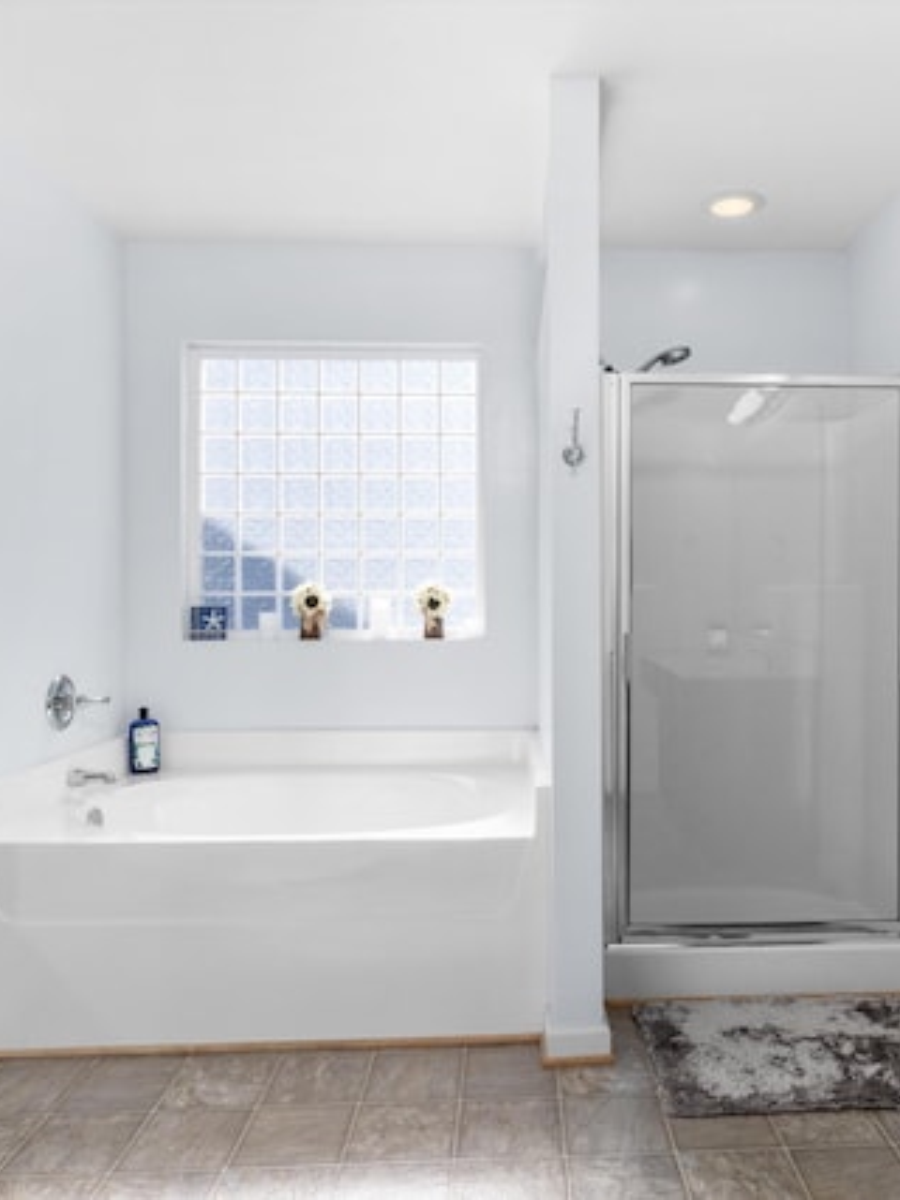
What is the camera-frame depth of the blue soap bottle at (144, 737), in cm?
344.4
